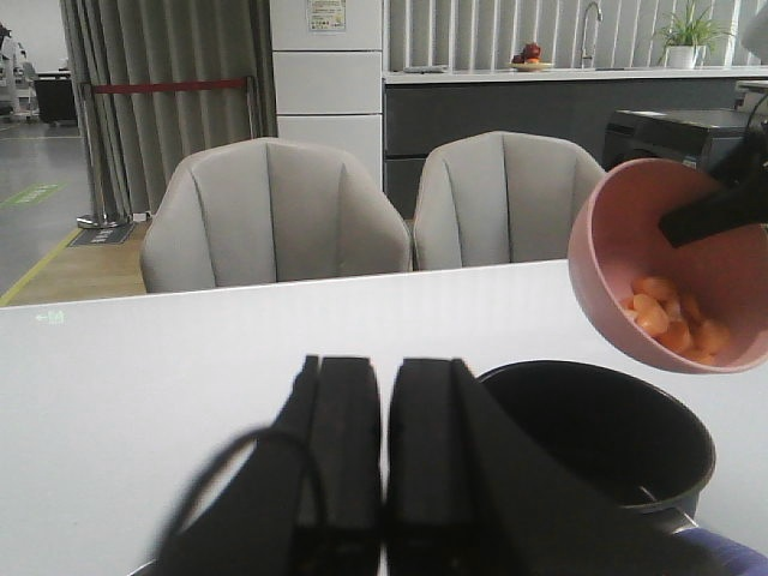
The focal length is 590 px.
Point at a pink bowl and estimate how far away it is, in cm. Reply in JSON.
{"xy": [617, 246], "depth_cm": 39.9}
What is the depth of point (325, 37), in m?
2.595
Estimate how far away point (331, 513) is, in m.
0.074
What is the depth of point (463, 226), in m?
1.164
